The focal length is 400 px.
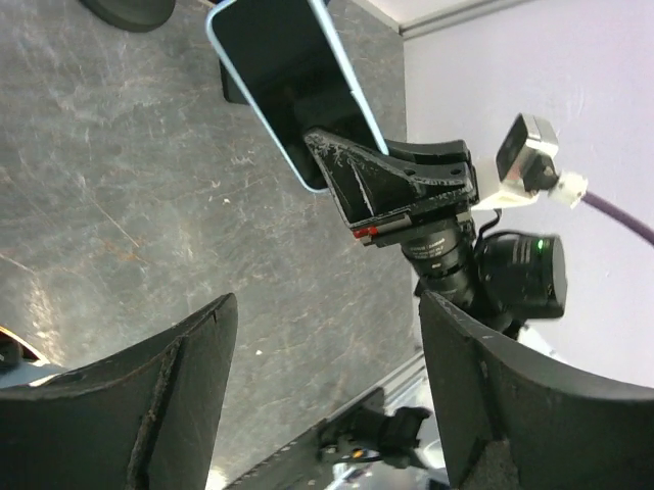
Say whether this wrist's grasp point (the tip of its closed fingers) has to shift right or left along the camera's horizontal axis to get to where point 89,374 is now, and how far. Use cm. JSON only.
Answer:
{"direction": "left", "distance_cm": 4.5}

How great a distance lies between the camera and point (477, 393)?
8.9 cm

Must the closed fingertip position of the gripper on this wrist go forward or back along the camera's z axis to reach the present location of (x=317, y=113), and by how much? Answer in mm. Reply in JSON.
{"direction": "forward", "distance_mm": 138}

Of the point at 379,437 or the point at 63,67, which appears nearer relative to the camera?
the point at 63,67

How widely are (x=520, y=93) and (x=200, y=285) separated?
27.22 inches

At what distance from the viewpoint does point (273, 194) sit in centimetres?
55.0

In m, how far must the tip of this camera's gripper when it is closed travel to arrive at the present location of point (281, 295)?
0.425

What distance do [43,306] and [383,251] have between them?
57.8cm

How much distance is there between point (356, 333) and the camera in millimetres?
719

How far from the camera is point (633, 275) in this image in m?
0.697

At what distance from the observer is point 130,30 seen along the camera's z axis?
385 millimetres

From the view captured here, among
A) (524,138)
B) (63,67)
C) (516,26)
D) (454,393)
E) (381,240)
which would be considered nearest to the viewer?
(454,393)

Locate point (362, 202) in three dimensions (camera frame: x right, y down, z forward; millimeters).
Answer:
(23, -34, 314)

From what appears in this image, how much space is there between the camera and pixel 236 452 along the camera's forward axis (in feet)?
1.648

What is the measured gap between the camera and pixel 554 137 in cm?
28.0

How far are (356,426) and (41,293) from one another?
1.721ft

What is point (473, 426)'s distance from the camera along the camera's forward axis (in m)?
0.092

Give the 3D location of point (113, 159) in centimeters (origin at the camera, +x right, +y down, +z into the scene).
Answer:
(-20.9, -8.3, 37.9)

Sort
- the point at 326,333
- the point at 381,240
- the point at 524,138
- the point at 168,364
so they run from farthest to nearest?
the point at 326,333, the point at 381,240, the point at 524,138, the point at 168,364

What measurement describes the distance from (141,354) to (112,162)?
35.1cm

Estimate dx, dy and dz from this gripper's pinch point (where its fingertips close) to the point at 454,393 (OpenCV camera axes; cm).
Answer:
(3.4, 2.1, -4.4)

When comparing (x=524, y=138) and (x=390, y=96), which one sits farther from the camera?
(x=390, y=96)

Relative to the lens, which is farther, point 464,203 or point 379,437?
point 379,437

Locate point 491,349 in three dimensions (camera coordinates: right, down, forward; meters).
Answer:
(0.035, 0.023, 0.088)

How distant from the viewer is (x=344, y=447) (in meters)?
0.665

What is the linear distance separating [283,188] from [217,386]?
462 millimetres

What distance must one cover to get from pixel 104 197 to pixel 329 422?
481 millimetres
